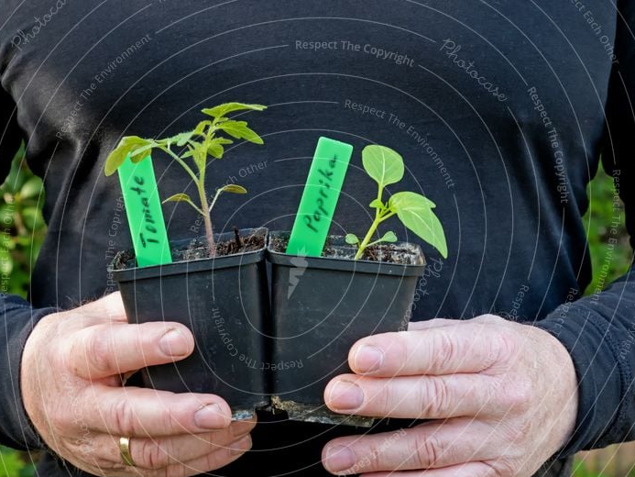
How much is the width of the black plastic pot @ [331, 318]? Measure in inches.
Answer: 2.5
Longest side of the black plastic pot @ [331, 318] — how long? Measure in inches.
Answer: 3.5
